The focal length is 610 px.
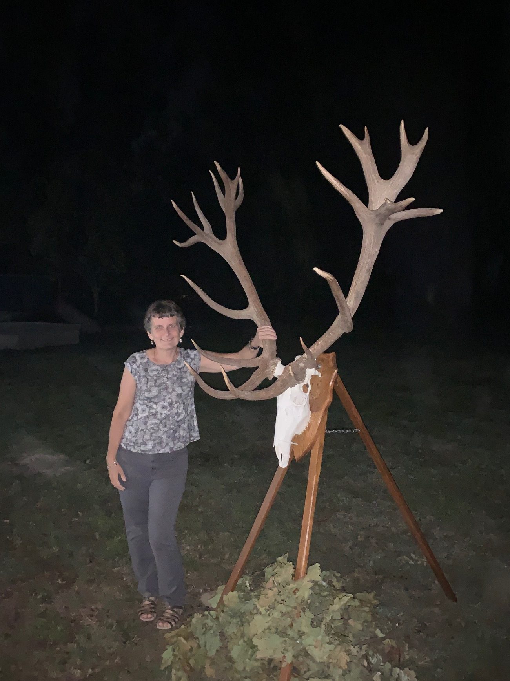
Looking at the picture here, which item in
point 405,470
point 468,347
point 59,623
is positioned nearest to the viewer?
point 59,623

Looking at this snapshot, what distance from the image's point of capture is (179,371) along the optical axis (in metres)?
3.56

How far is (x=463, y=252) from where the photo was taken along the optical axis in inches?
925

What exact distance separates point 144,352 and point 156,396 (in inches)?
11.2

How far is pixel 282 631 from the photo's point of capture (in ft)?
9.71

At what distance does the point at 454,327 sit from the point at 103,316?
530 inches

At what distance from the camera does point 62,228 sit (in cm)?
2153

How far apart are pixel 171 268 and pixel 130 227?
2.57 m

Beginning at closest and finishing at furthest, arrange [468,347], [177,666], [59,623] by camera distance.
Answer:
[177,666] → [59,623] → [468,347]

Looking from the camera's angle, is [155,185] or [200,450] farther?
[155,185]

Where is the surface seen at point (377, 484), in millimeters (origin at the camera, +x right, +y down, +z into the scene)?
(1263, 1474, 6305)

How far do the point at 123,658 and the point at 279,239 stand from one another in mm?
20219

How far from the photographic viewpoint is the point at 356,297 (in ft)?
10.3

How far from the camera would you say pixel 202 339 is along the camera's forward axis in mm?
18647

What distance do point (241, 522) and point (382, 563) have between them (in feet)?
4.19

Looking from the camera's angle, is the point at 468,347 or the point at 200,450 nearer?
the point at 200,450

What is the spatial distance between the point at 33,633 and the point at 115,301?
2265 cm

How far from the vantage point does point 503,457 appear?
23.7 ft

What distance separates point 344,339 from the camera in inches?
740

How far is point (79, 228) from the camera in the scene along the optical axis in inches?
871

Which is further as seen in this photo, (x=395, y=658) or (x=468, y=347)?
(x=468, y=347)

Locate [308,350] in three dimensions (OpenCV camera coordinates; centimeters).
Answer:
(26, 5, 295)

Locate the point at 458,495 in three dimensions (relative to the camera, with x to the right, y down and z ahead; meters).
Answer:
(2.00, 1.52, 6.04)
